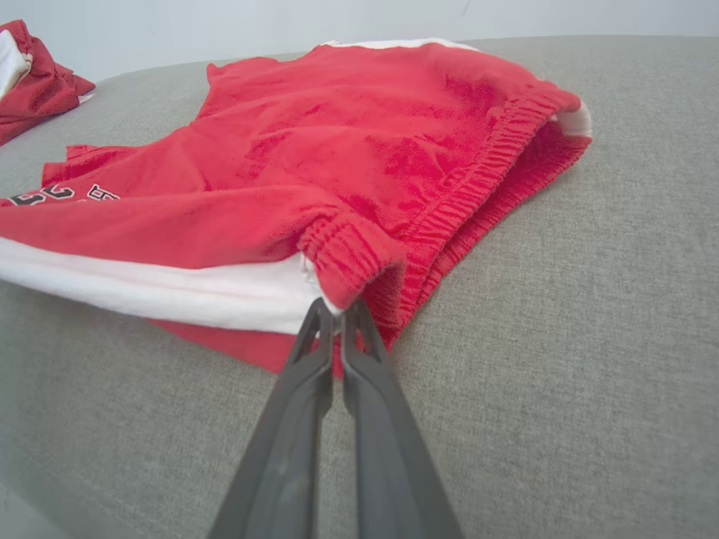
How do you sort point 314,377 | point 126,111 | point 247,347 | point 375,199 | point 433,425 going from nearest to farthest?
1. point 314,377
2. point 433,425
3. point 247,347
4. point 375,199
5. point 126,111

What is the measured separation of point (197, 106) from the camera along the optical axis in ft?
1.108

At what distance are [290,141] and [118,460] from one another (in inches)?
7.00

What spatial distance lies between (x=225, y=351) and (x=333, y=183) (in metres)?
0.095

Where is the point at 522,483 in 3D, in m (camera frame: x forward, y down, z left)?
(0.110, 0.067, -0.051)

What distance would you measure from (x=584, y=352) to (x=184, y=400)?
0.160 meters

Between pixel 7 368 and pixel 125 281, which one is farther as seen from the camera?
pixel 7 368

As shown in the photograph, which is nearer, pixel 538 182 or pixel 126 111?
pixel 538 182

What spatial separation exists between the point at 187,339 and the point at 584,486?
16.7 cm

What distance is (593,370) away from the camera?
12.6cm

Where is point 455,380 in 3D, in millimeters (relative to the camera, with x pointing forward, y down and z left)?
(135, 42, -36)

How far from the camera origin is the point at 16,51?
38.0cm

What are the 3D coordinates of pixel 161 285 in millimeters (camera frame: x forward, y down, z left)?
(149, 7, 81)

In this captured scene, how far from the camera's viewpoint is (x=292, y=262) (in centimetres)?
13.4

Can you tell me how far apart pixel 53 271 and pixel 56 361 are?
0.159ft

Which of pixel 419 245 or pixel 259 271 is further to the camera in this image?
pixel 419 245

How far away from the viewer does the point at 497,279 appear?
0.157m

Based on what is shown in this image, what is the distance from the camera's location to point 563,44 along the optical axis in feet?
1.050

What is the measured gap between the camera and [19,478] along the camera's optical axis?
0.154m

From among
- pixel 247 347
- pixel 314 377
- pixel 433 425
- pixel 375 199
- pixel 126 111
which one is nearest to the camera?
pixel 314 377

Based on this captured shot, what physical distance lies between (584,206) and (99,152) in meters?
0.335

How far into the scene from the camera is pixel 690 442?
107 millimetres

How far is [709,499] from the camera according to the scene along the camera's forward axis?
9.7cm
